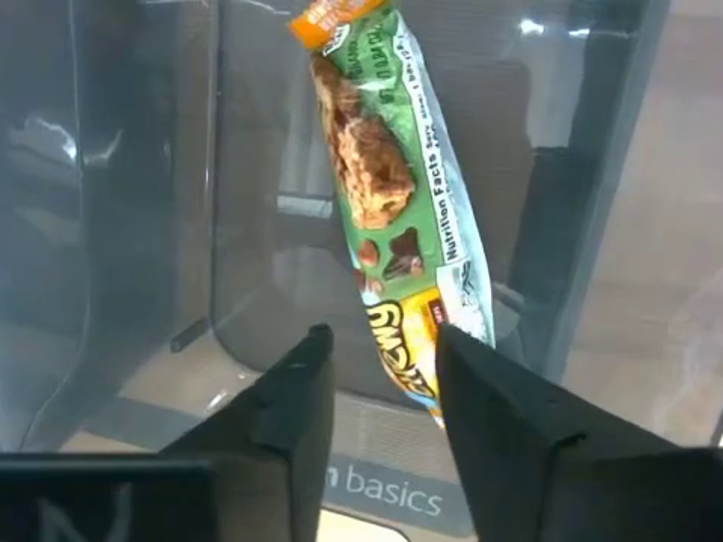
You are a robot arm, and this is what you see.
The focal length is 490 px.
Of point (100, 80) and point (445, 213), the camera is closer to point (445, 213).
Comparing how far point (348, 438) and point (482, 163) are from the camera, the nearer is point (482, 163).
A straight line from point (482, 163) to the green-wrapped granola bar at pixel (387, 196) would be 3.7 cm long.
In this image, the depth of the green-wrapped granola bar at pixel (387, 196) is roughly 13.0 cm.
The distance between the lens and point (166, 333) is 19.0 cm.
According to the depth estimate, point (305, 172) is 16.0 cm from the camera.
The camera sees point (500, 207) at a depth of 15.1 cm.
